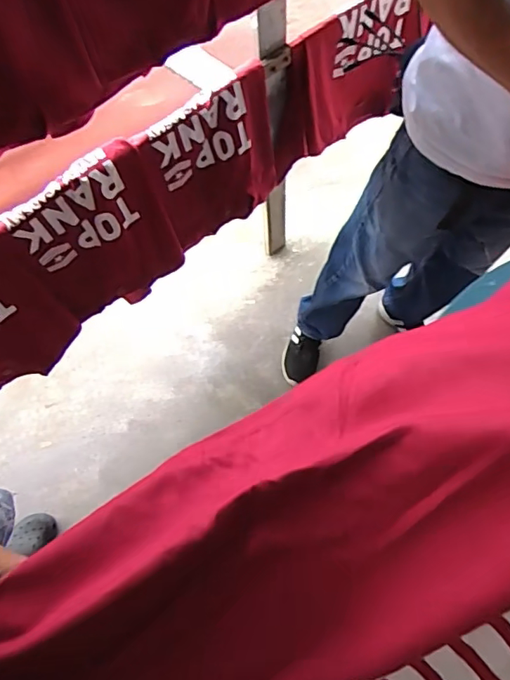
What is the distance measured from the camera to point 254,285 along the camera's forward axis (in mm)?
1635

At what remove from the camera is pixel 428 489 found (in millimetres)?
348

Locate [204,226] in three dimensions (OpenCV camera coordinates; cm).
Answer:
(-12.5, -27.9, 124.5)

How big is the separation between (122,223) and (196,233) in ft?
0.766

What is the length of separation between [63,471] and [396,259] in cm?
104.8

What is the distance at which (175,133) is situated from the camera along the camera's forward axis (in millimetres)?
1019

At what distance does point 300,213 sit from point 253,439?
176.7 centimetres

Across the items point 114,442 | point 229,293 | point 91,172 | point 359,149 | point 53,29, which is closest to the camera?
point 53,29

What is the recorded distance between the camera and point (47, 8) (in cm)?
67.6

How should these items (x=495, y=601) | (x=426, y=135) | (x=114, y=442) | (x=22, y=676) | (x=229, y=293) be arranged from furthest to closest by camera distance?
(x=229, y=293)
(x=114, y=442)
(x=426, y=135)
(x=22, y=676)
(x=495, y=601)

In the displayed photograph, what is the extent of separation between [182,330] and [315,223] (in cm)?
88.6

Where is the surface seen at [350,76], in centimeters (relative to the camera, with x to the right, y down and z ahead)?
(23.5, -65.1, 125.7)

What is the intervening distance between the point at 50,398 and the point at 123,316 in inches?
12.60

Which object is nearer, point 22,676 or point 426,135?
point 22,676

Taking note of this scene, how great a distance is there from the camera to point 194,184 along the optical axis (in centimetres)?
114.3

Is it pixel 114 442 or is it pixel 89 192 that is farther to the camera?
pixel 114 442

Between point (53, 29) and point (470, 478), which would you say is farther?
point (53, 29)

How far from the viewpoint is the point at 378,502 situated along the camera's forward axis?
0.362 m

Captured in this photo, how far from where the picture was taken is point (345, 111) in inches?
53.22

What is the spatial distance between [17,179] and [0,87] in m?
1.355

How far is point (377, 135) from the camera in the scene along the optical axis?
5.867 ft

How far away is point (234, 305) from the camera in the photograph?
1607mm

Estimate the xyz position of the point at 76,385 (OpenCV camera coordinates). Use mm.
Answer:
(-530, 136, 1497)
